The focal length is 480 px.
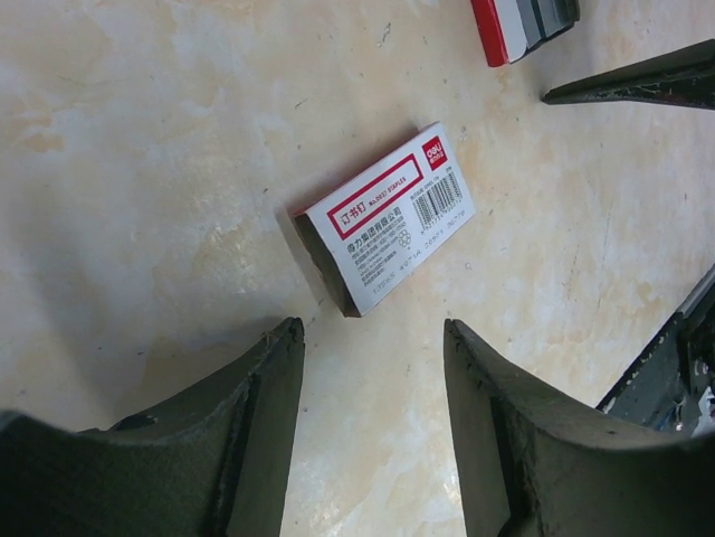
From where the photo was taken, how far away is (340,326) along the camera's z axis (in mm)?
166

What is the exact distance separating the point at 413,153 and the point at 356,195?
0.099 feet

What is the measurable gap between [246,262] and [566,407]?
9.5 centimetres

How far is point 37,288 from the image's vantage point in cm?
11.1

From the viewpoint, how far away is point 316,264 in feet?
0.52

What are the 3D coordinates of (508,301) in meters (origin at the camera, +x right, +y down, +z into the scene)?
(0.073, 0.016, 0.230)

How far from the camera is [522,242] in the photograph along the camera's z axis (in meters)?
0.23

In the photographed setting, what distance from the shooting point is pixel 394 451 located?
187 mm

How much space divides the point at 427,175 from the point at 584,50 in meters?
0.16

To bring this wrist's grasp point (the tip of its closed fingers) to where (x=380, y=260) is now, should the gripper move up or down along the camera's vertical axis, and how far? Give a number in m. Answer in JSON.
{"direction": "up", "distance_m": 0.022}

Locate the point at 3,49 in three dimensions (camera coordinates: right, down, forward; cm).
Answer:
(-7.5, -4.7, 10.4)

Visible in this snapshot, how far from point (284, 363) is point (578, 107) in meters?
0.23

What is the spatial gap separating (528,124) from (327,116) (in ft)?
0.40

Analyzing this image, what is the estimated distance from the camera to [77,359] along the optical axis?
0.12m

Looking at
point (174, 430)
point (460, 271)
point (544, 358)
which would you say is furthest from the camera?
point (544, 358)

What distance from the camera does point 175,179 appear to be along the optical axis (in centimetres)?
12.8

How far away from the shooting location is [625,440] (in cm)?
5.8

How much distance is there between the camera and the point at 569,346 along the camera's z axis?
0.27 metres

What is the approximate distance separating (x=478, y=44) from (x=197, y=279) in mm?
154

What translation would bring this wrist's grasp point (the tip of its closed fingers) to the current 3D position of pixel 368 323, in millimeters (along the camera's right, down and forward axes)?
(-1, 1, 25)

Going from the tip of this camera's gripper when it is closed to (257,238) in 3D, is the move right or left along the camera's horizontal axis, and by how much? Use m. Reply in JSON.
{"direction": "left", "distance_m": 0.034}

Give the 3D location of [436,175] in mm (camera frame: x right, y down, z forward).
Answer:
(29, -34, 174)

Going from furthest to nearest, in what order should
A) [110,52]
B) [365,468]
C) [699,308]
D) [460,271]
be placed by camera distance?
1. [699,308]
2. [460,271]
3. [365,468]
4. [110,52]

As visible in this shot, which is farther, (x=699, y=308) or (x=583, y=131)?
(x=699, y=308)

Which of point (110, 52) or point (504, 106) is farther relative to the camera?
point (504, 106)

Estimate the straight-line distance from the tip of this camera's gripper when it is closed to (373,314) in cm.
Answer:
2.6

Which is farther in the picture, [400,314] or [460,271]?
[460,271]
